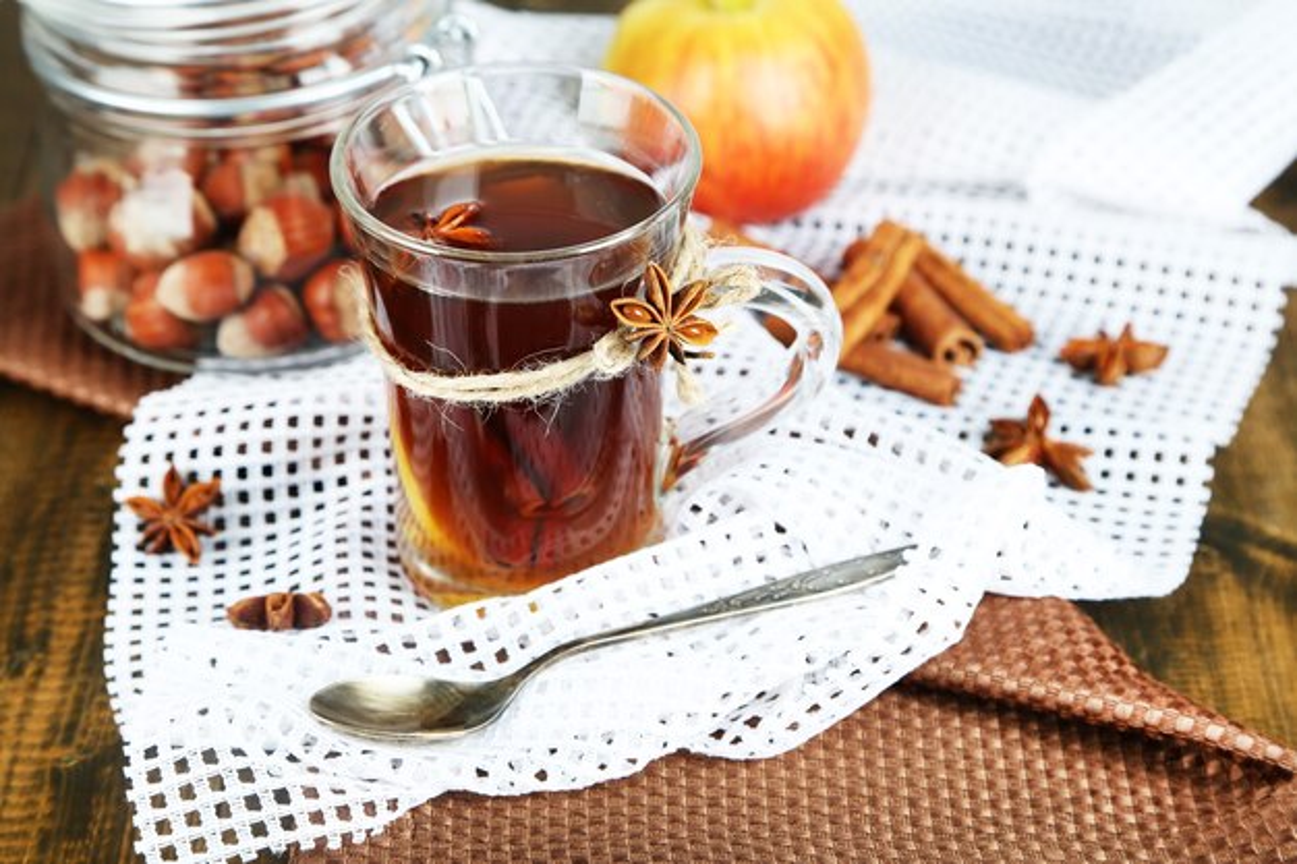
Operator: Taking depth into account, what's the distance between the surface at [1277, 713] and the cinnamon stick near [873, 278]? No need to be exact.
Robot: Roughly 16 centimeters
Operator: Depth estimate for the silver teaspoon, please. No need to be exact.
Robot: Roughly 50 centimeters
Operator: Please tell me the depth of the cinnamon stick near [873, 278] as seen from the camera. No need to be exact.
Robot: Roughly 63 centimeters
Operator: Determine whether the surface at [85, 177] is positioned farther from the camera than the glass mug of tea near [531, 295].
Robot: Yep
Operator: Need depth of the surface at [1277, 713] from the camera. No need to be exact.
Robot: Roughly 53 centimeters
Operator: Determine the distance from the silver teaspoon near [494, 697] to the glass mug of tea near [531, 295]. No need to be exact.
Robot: Roughly 9 centimeters
